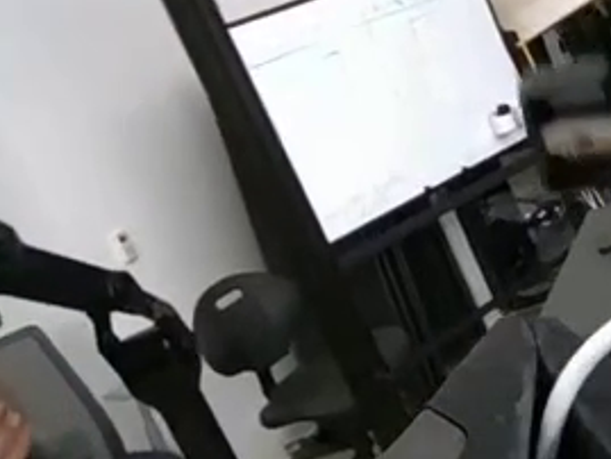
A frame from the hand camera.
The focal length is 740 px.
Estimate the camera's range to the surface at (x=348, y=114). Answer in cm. Around 293.3 centimeters.
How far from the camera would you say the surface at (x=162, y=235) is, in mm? About 3151 millimeters.
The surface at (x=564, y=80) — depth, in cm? Roughly 26.0 centimeters from the viewpoint.
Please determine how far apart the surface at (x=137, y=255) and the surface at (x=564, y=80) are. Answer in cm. Around 290.6 centimeters.
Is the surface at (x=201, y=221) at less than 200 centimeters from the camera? no
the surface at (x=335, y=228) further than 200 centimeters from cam yes
